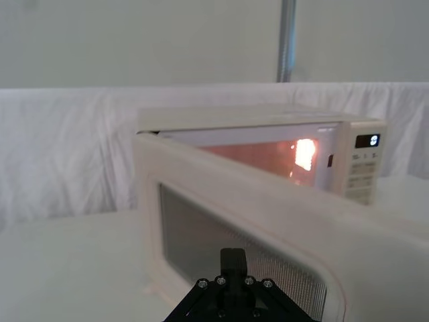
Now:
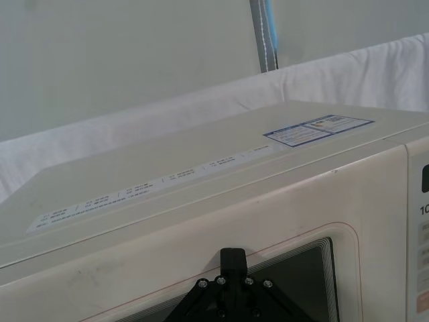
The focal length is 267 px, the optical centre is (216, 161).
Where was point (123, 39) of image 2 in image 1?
[184, 36]
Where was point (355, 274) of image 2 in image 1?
[317, 178]
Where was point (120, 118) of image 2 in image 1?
[185, 89]
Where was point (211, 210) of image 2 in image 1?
[266, 126]
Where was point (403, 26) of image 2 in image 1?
[384, 75]
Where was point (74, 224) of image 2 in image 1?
[200, 123]
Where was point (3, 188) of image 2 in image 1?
[100, 117]
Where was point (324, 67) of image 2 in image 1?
[322, 88]
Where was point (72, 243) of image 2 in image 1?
[207, 126]
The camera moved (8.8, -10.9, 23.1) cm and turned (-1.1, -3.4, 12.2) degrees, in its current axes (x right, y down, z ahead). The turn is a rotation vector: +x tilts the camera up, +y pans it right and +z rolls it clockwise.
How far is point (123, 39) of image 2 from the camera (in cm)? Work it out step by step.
Match in image 1: (184, 36)
Lens distortion: small
Corrected for the turn = (184, 36) rotated by (1.1, 3.4, -12.2) degrees = (173, 39)
Shift in x = 173 − 123 = 50 px
Pixels from centre = 173 − 216 = -43 px
Depth = (focal length × move right − pixels from centre × move ahead) / shift = (267 × 8.8 − (-43) × 23.1) / 50 = (2349.6 − (-993.3)) / 50 = 3342.9 / 50 = 66.9 cm
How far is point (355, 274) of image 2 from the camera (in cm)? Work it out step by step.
Match in image 1: (317, 178)
Lens distortion: small
Corrected for the turn = (317, 178) rotated by (1.1, 3.4, -12.2) degrees = (336, 149)
Shift in y = 149 − 274 = -125 px
Pixels from centre = 149 − 161 = -12 px
Depth = (focal length × move down − pixels from centre × move ahead) / shift = (267 × (-10.9) − (-12) × 23.1) / (-125) = (-2910.3 − (-277.2)) / (-125) = -2633.1 / (-125) = 21.1 cm
